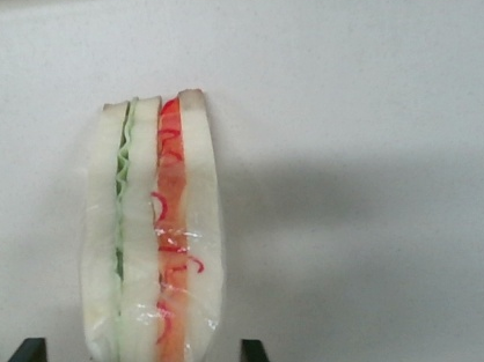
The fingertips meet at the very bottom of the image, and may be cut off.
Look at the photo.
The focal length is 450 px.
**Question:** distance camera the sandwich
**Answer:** 14.9 cm.

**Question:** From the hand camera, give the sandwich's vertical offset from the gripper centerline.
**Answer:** Up by 3.3 cm.

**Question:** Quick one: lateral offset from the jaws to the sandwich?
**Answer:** Right by 0.4 cm.

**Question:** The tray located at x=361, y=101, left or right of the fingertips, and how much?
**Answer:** Right by 9.5 cm.

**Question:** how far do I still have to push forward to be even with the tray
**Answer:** 5.5 cm.

